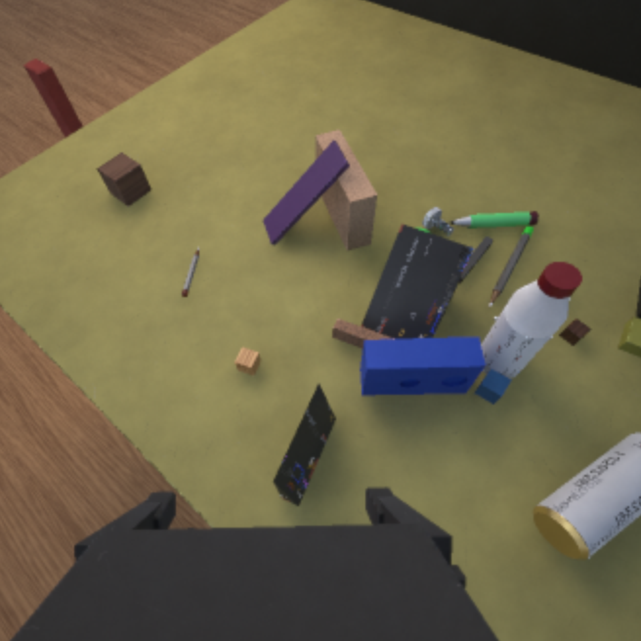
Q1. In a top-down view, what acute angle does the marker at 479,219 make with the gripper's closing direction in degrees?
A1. 1

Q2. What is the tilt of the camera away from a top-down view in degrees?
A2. 34

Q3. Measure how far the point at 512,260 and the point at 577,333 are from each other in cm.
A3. 12.4

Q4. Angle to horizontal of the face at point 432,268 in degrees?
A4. 42

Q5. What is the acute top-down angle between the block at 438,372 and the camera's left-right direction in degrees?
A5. 1

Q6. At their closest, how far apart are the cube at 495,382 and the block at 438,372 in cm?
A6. 0.9

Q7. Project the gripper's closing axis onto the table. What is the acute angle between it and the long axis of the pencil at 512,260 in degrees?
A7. 56

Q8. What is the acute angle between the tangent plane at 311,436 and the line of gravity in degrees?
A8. 14

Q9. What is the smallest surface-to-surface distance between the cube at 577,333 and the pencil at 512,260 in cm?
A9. 8.0

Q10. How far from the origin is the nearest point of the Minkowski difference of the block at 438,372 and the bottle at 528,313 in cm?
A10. 2.0

